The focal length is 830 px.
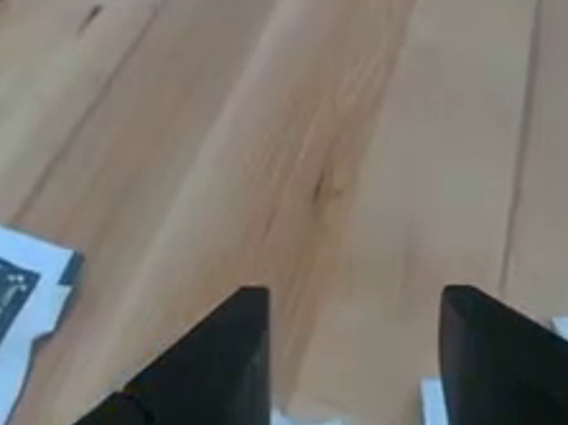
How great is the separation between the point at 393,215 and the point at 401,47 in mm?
76

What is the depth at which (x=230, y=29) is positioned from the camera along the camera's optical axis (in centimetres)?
26.2

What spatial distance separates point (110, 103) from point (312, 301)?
0.081 meters

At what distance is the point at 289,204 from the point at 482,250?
2.13 inches

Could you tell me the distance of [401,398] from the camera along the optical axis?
7.47 inches

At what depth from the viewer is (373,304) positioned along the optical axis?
0.205 meters

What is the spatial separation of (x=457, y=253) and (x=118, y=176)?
9.2cm

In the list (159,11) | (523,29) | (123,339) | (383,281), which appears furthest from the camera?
(523,29)

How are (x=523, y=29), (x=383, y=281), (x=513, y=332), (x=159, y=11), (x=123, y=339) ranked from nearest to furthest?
(x=513, y=332)
(x=123, y=339)
(x=383, y=281)
(x=159, y=11)
(x=523, y=29)

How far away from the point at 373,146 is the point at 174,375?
0.557 feet

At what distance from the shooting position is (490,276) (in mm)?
219

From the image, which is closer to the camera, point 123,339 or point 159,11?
point 123,339

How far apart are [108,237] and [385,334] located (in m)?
0.071

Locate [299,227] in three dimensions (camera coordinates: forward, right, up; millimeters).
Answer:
(216, 4, -4)

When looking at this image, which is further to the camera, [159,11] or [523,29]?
[523,29]

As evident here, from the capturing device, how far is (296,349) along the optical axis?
192mm

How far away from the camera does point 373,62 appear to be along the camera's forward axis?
0.266 meters

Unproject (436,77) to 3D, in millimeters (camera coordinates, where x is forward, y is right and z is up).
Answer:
(268, 50, 44)

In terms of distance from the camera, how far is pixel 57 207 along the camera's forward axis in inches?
8.01

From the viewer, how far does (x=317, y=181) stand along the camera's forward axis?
0.227 m

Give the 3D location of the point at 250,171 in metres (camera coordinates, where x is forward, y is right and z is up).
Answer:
(0.225, -0.009, 0.011)

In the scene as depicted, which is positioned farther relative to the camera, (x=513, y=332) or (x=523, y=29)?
(x=523, y=29)

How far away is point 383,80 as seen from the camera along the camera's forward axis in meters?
0.261
